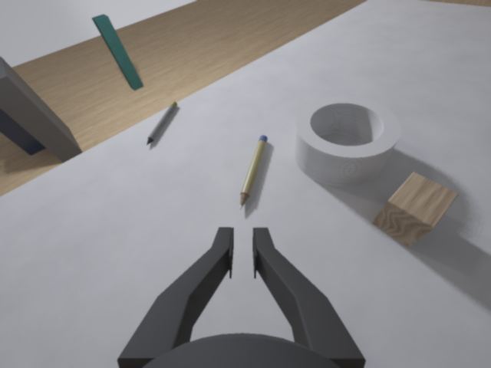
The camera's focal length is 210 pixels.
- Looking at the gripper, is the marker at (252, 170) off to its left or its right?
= right
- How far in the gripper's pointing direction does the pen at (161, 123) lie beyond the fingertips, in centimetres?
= 23.4
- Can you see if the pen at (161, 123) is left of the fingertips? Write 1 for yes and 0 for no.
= 1
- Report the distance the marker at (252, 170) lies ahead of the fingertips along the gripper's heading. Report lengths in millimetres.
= 121
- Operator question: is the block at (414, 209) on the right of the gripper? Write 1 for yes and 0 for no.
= 1
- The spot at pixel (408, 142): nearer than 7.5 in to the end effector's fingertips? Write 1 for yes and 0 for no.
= 0
